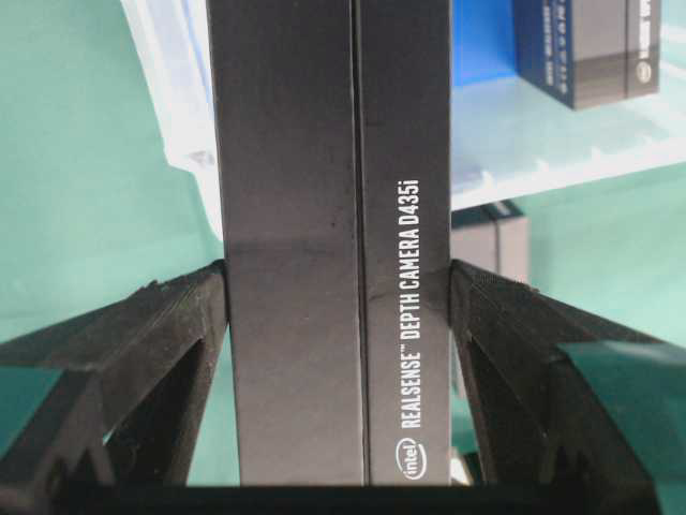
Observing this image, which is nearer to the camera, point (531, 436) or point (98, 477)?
point (98, 477)

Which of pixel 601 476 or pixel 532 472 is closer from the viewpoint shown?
pixel 601 476

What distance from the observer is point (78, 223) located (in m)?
0.498

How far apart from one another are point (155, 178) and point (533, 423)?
40.4 cm

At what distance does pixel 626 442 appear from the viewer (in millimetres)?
89

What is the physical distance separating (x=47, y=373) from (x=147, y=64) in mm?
240

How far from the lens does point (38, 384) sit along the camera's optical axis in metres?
0.094

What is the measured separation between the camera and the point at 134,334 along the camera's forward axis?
0.114m

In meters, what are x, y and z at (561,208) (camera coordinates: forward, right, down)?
(0.553, 0.185, -0.035)

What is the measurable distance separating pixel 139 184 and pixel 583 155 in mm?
301

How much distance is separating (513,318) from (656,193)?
49.9 cm

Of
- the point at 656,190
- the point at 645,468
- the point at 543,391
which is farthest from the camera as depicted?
the point at 656,190

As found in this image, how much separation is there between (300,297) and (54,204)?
1.291 ft

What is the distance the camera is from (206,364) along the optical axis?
0.503 ft

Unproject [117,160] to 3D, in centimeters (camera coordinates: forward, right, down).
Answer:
(48.1, -15.1, -6.5)

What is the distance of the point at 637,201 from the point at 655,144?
21.7cm

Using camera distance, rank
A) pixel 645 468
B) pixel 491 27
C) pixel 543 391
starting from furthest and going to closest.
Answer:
pixel 491 27, pixel 543 391, pixel 645 468

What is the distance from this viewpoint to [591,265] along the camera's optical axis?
58.4 centimetres

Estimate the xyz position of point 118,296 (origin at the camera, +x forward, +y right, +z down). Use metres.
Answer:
(0.530, -0.166, 0.034)

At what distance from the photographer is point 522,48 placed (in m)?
0.441

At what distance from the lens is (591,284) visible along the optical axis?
0.594 metres

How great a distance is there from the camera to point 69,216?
49.4 cm

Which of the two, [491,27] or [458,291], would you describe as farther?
[491,27]
